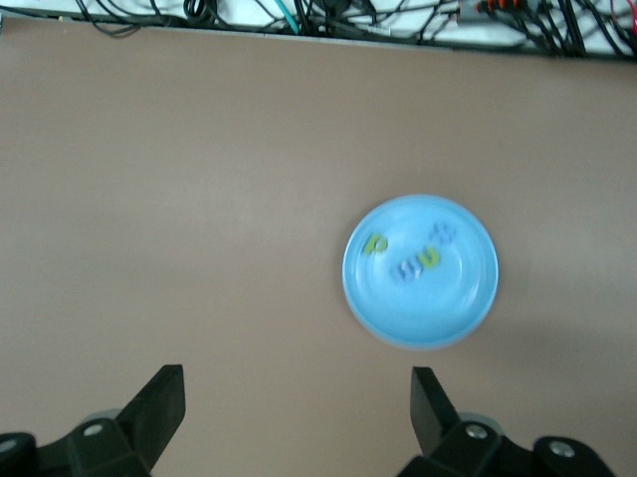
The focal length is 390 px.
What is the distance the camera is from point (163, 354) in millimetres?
596

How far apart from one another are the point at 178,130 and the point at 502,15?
18.97 inches

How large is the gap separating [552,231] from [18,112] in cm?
84.1

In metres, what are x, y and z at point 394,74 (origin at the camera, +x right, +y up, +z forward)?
(0.102, 0.236, 0.536)

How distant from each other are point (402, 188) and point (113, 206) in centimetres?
44.7

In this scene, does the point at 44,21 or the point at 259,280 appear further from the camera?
the point at 44,21

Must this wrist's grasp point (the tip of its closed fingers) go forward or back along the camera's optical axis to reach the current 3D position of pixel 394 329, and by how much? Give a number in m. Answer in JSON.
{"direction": "forward", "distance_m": 0.361}

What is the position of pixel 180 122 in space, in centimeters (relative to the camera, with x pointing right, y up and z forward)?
(-21.6, 18.4, 58.8)

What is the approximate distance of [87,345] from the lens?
616mm

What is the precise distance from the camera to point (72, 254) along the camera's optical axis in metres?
0.619

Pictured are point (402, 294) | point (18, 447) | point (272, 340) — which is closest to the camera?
point (18, 447)

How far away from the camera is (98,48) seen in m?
0.610

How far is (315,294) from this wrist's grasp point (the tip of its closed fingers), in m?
0.393

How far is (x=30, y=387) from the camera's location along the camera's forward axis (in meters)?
0.634

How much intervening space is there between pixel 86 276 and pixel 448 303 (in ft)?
1.834

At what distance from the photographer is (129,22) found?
59.8 cm

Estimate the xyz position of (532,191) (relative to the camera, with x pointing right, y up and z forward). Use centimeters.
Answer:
(28.1, 6.8, 50.9)

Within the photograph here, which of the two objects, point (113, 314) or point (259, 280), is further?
point (113, 314)

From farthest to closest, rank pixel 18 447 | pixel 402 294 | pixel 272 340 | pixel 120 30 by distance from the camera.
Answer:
1. pixel 120 30
2. pixel 272 340
3. pixel 402 294
4. pixel 18 447

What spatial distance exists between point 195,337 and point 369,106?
0.427 meters

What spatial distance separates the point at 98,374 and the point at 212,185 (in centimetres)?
35.7

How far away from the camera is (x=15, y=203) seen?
2.084 ft

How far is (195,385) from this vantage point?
1.928ft

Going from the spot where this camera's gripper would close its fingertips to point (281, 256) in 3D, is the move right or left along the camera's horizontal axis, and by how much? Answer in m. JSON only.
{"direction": "left", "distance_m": 0.049}

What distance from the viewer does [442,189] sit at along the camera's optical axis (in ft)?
1.729

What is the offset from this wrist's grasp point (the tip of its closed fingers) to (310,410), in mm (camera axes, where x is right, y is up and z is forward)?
(-7, -183, 396)

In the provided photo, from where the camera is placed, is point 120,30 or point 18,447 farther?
point 120,30
